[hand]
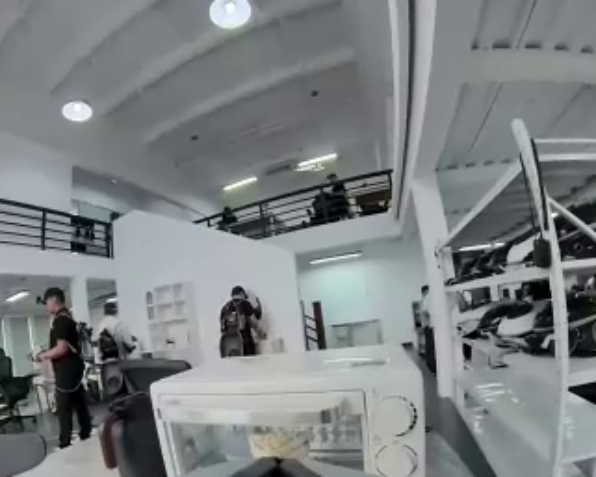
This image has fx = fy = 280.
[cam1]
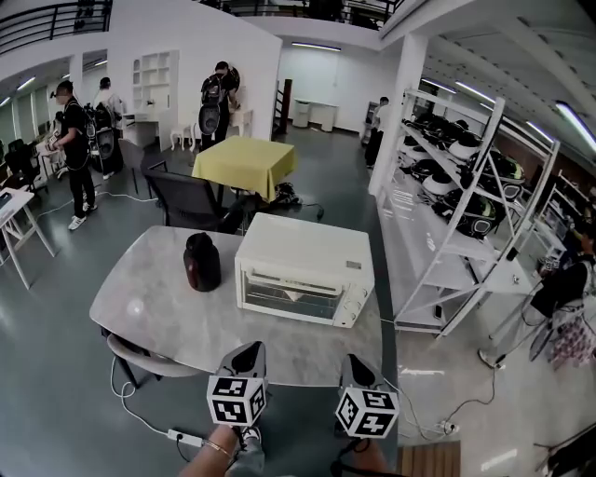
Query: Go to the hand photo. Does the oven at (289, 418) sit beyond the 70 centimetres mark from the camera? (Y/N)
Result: N.
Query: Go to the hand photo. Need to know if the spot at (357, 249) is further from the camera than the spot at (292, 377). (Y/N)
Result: Y.
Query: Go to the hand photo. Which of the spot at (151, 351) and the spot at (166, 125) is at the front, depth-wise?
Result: The spot at (151, 351).
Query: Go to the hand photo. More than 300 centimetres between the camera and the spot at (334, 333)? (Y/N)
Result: Y.
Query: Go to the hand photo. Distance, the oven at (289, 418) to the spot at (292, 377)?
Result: 6 centimetres.
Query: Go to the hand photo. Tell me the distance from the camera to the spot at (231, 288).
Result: 430 centimetres.
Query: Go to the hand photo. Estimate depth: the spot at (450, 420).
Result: 202 centimetres.
